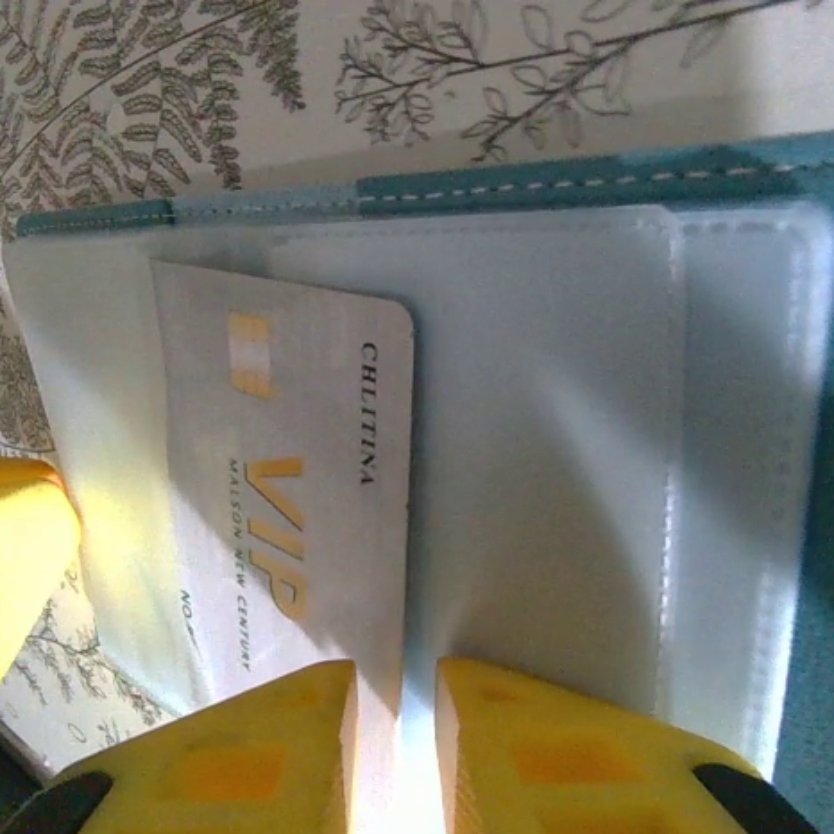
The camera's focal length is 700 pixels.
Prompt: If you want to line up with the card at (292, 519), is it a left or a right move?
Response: left

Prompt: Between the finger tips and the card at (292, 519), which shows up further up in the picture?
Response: the card at (292, 519)

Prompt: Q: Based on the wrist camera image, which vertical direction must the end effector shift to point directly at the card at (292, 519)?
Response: up

